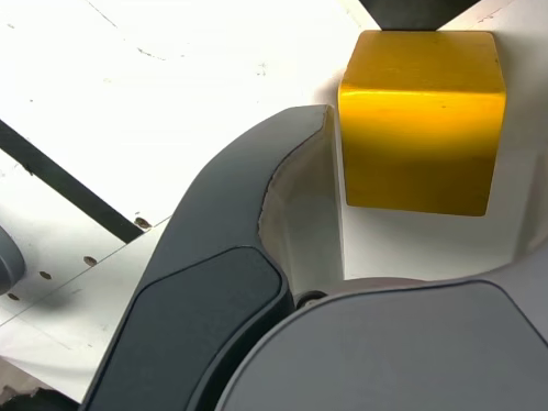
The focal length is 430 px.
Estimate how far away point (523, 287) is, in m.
0.060
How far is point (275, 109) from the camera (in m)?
0.164
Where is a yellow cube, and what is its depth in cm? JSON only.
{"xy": [421, 92], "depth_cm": 10.1}
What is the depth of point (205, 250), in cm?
7.6
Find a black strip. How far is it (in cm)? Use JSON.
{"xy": [37, 164], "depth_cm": 21.5}
